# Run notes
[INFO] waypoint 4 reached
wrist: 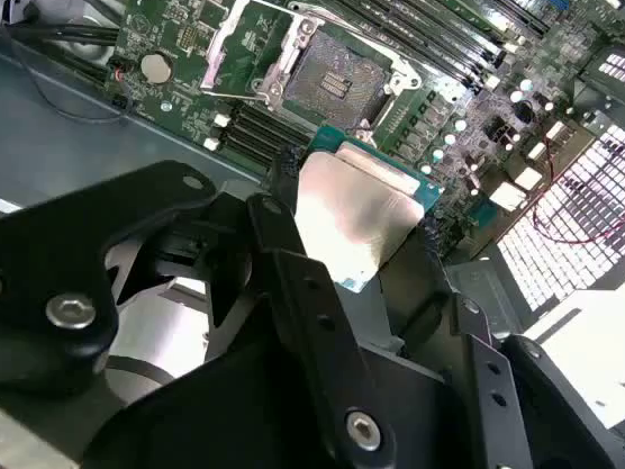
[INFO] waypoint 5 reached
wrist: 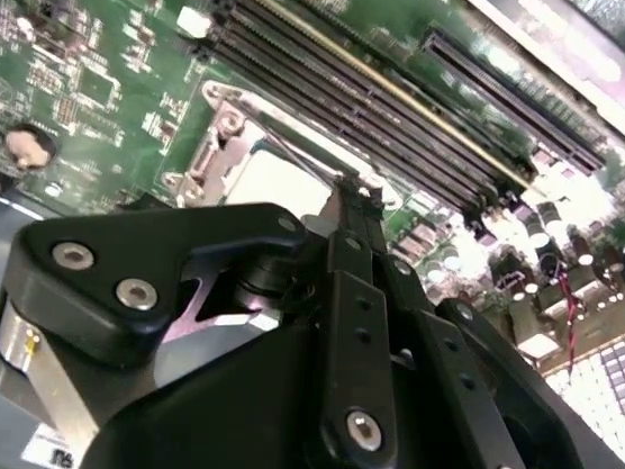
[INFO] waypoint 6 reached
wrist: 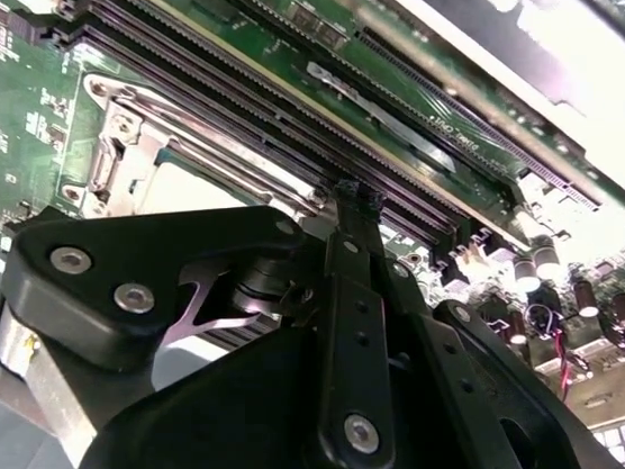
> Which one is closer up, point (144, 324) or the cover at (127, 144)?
The closer one is point (144, 324).
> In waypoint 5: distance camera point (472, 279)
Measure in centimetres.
Looks like 23.9 centimeters.
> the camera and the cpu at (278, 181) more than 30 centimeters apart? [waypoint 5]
No
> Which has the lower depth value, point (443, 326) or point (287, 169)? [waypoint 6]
It's point (443, 326).
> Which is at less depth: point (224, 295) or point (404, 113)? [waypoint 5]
Pretty sure it's point (224, 295).
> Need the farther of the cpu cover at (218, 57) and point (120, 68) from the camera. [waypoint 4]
Point (120, 68) sits farther back.
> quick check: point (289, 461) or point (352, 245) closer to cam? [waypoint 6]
Point (289, 461).
